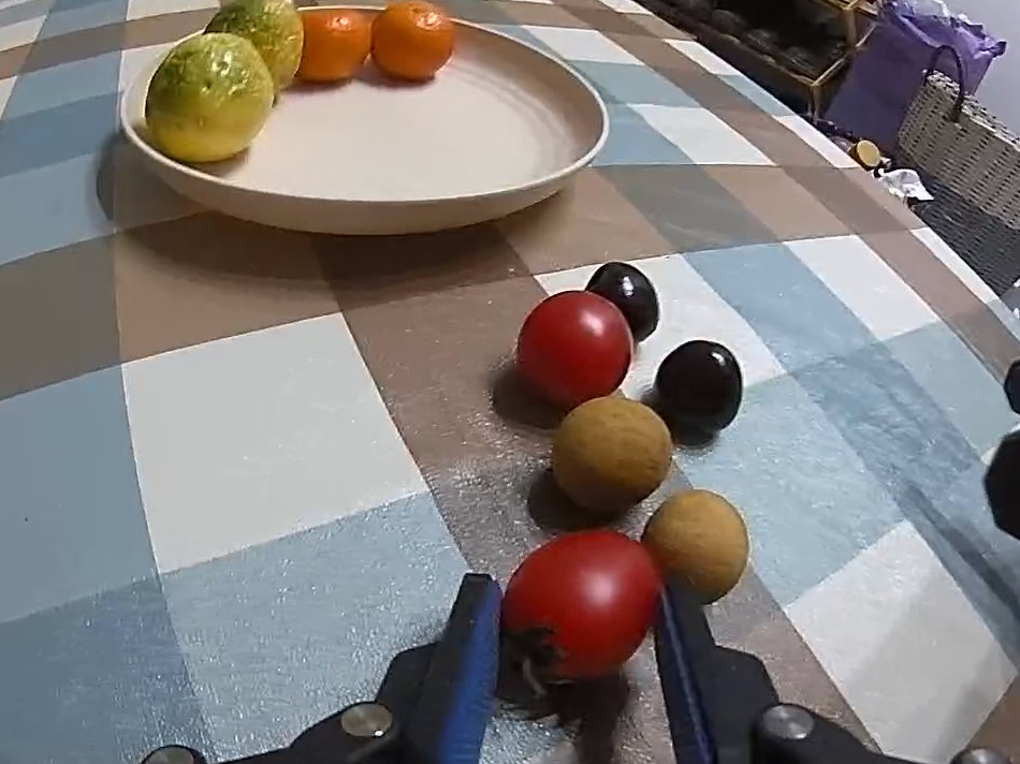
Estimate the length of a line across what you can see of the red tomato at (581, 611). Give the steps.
Real size: about 2.9 cm
Opposite edges: (572, 534), (590, 681)
Size in pixels = sqrt((590 - 572)^2 + (681 - 534)^2) = 148 px
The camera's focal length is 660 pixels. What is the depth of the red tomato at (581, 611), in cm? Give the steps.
Distance from the camera = focal length * real size / size in pixels = 660 * 2.9 / 148 = 12.9 cm
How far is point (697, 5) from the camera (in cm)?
161.0
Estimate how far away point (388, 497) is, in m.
0.159
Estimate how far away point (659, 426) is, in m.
0.167
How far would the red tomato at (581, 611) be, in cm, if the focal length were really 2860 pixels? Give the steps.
Distance from the camera = focal length * real size / size in pixels = 2860 * 2.9 / 148 = 56.0 cm
